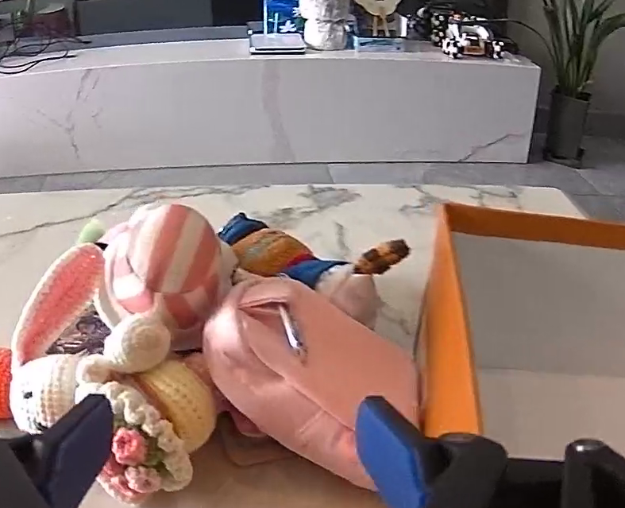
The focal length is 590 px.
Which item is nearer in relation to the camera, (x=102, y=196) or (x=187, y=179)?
(x=102, y=196)

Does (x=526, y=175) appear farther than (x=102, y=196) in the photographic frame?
Yes

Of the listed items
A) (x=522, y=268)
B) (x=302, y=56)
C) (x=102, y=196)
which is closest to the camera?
(x=522, y=268)

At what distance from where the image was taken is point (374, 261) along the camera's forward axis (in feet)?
1.154

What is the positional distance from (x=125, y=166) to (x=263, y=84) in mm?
441

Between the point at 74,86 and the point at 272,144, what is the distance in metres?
0.556

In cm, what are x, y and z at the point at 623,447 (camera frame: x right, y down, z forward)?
(19.0, 11.2, 30.8)

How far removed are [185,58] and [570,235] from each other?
1.349 metres

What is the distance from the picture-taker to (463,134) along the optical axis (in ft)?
5.372

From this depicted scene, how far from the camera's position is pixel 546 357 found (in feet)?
1.162

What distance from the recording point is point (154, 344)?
0.261m

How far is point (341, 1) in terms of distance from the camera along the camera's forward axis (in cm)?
150.3

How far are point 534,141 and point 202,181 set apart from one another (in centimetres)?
103.9

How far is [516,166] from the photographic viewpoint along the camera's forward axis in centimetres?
168.8

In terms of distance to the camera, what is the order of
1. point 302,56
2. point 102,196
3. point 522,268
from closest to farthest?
point 522,268 → point 102,196 → point 302,56

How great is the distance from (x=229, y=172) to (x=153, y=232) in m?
1.337

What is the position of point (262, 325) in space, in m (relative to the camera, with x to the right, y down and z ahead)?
(-0.023, 0.033, 0.278)

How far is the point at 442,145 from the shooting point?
164.9 cm

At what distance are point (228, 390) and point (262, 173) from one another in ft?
4.443

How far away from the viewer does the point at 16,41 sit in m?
1.579

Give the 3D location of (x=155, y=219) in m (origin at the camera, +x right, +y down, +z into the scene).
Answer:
(-0.074, -0.017, 0.275)

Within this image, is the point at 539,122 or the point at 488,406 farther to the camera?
the point at 539,122

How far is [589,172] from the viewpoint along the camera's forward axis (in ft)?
5.557
